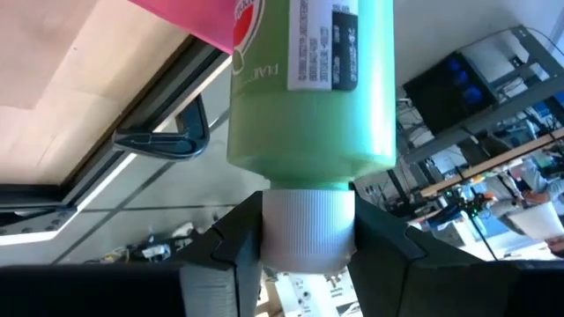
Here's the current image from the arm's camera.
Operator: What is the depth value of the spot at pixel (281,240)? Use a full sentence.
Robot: The spot at pixel (281,240) has a depth from the camera of 8 centimetres.
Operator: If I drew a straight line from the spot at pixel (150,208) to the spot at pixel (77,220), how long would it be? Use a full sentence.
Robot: The 3D distance between the spot at pixel (150,208) and the spot at pixel (77,220) comes to 59 centimetres.
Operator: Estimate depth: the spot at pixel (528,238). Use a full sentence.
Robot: Seen from the camera, the spot at pixel (528,238) lies at a depth of 202 centimetres.
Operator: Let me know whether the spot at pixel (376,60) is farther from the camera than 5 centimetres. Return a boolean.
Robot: True
